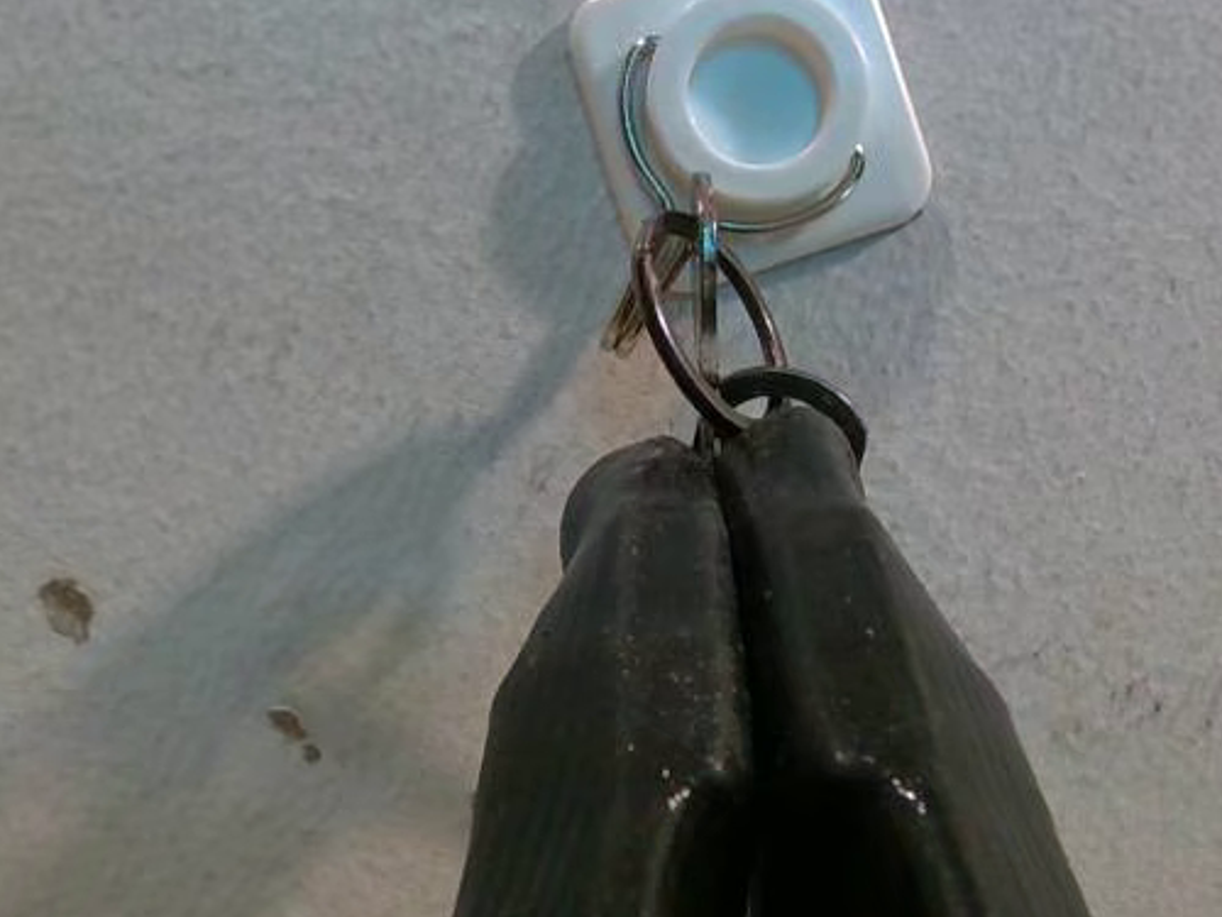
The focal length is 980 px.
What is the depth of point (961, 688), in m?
0.062
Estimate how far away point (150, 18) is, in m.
0.140
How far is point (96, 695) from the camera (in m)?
0.148
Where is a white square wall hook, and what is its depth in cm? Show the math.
Location: (744, 64)
Edges: (599, 156), (895, 63)
Span in pixels = √((895 − 599)² + (156 − 63)²) = 310 px
Real span ≈ 4.4 cm
Distance from the camera = focal length × real span ÷ span in pixels = 980 × 4.4 ÷ 310 = 13.9 cm
